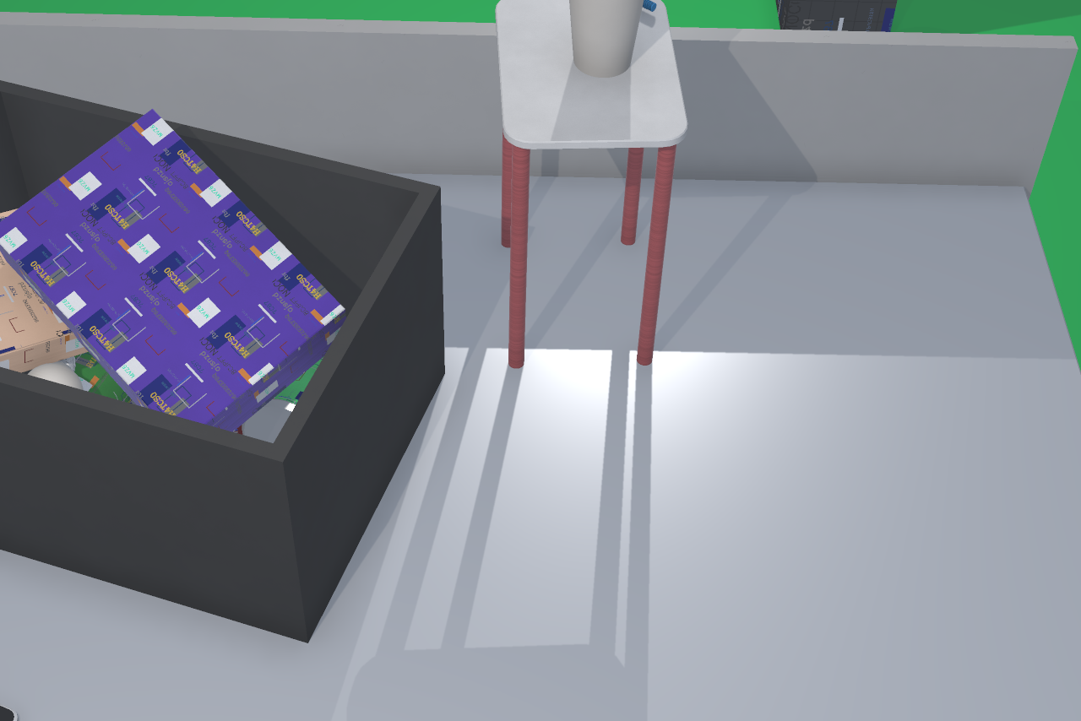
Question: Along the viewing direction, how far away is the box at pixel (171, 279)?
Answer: It's about 1.20 m away.

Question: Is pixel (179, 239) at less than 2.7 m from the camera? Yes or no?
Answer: Yes.

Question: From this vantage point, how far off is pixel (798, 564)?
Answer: It's roughly 1.32 m from the lens.

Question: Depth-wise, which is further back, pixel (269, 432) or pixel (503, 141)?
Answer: That's pixel (503, 141).

